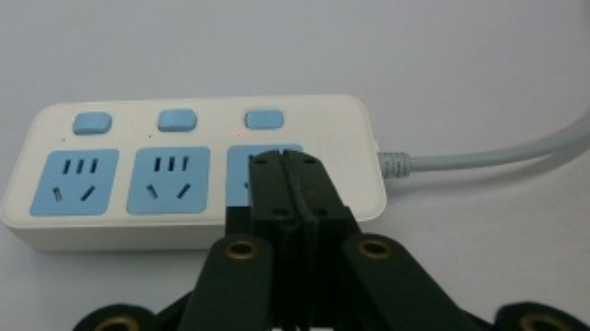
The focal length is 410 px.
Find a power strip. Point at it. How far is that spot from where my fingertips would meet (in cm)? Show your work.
Where the fingertips would meet: at (283, 183), depth ≈ 11.4 cm
Power strip: at (129, 175), depth ≈ 17.9 cm
Forward = object depth - fingertip depth = 17.9 - 11.4 = 6.5 cm
Right of the fingertips ≈ -6.3 cm
Down from the fingertips ≈ 0.1 cm
Total distance = sqrt(forward^2 + right^2 + down^2) = sqrt(6.5^2 + (-6.3)^2 + 0.1^2) = 9.1 cm
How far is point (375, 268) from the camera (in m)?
0.067
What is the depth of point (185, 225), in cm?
16.6
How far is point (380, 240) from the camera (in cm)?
7.5
